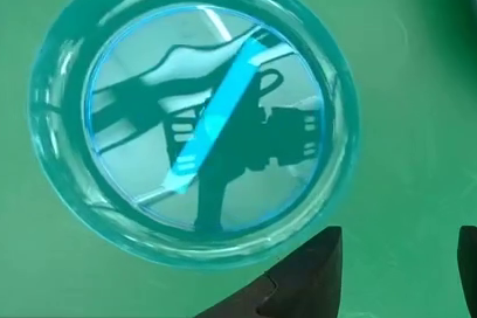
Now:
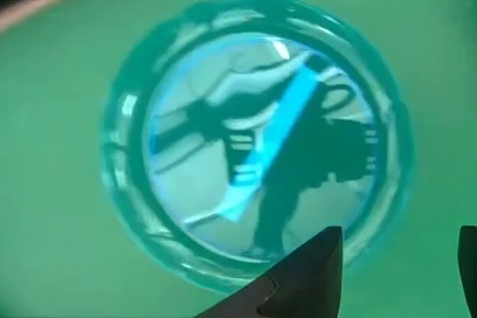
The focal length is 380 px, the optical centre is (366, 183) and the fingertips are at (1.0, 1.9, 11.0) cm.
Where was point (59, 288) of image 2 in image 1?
out of view
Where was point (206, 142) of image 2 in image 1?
[145, 126]
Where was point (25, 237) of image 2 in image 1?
out of view
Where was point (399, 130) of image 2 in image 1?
[345, 101]
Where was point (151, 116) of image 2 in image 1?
[90, 86]
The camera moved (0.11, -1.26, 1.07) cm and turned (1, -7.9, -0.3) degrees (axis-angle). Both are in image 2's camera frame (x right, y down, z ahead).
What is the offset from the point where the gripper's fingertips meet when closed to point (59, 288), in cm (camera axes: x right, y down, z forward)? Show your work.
Same point in image 1: out of view, so can't triangulate
Estimated depth ≈ 20.0 cm
Right of the camera ≈ -16.5 cm
Down from the camera ≈ 5.6 cm
Offset = (right, down, depth) - fingertips = (-16.5, 5.6, 20.0) - (1.0, 1.9, 11.0) = (-17.5, 3.7, 9.0) cm
If I closed now, would that point be between the fingertips? no
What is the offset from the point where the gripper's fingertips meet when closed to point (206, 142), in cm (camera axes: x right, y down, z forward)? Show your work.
Same point in image 1: (145, 126)
Lens distortion: small
Without the rotation = (145, 126) rotated by (-1, 7.9, 0.3) degrees = (211, 135)
Disparity in y = 135 - 142 = -7 px, too small to triangulate
Estimated depth ≈ 19.7 cm
Right of the camera = (x - centre x) * depth / focal length = (206 - 366) * 19.7 / 380 = -8.3 cm
Down from the camera = (y - centre y) * depth / focal length = (142 - 183) * 19.7 / 380 = -2.1 cm
Offset = (right, down, depth) - fingertips = (-8.3, -2.1, 19.7) - (1.0, 1.9, 11.0) = (-9.3, -4.0, 8.7) cm
If I closed now, would that point be between the fingertips? no
